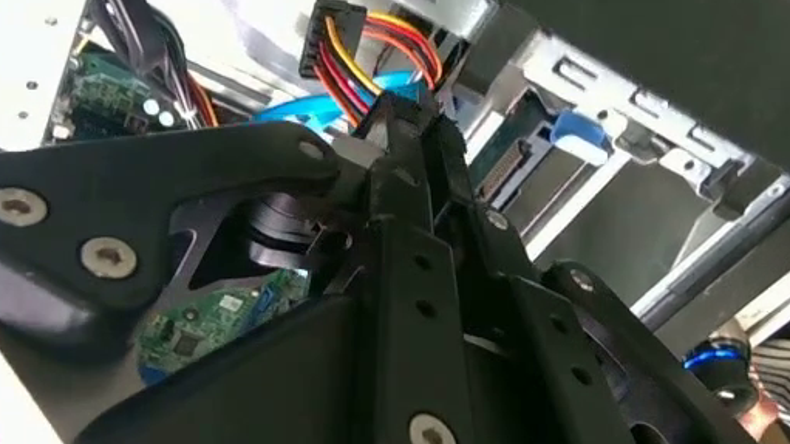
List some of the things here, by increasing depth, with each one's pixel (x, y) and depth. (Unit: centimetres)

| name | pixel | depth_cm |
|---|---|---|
| green circuit board | [104, 99] | 32.5 |
| green circuit board | [173, 339] | 43.0 |

